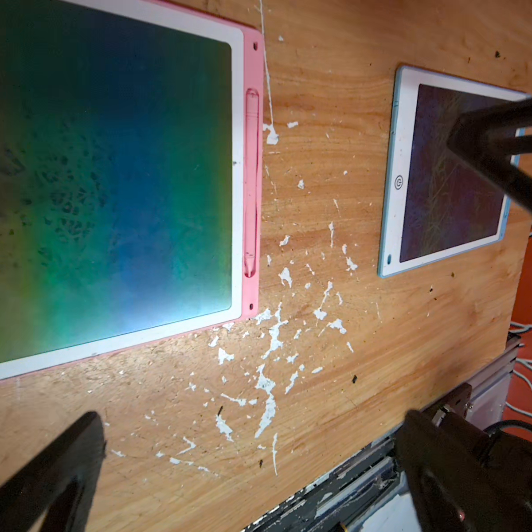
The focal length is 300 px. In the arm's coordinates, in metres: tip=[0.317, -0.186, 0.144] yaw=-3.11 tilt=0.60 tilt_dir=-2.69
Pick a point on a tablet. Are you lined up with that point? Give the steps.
Tablet: at (41, 146)
Where the gripper would land if it went straight down: (152, 302)
Gap right in the image ~ -0.047 m
Gap up in the image ~ 0.088 m
Image right, in the arm's axes = (cos(yaw), sin(yaw)) = (cos(-3.11), sin(-3.11)) = (-1.000, -0.032)
Image up, in the arm's axes = (-sin(yaw), cos(yaw)) = (0.032, -1.000)
Move = gap right * image right + gap up * image up = -0.047 * (-1.000, -0.032) + 0.088 * (0.032, -1.000) = (0.050, -0.086) m
Target = tip + move = (0.317, -0.186) + (0.050, -0.086) = (0.367, -0.272) m
Distance to move = sqrt(0.050**2 + (-0.086)**2) = 0.099 m
Lined up (within 0.02 m)? 0.099 >= 0.02, so no
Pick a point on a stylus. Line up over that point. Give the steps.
Stylus: at (251, 169)
Where the gripper would land if it went straight down: (152, 302)
Gap right in the image ~ 0.075 m
Gap up in the image ~ 0.080 m
Image right, in the arm's axes = (cos(yaw), sin(yaw)) = (cos(-3.11), sin(-3.11)) = (-1.000, -0.032)
Image up, in the arm's axes = (-sin(yaw), cos(yaw)) = (0.032, -1.000)
Move = gap right * image right + gap up * image up = 0.075 * (-1.000, -0.032) + 0.080 * (0.032, -1.000) = (-0.072, -0.082) m
Target = tip + move = (0.317, -0.186) + (-0.072, -0.082) = (0.245, -0.268) m
Distance to move = sqrt((-0.072)**2 + (-0.082)**2) = 0.109 m
Lined up before moving (within 0.02 m)? 0.109 >= 0.02, so no
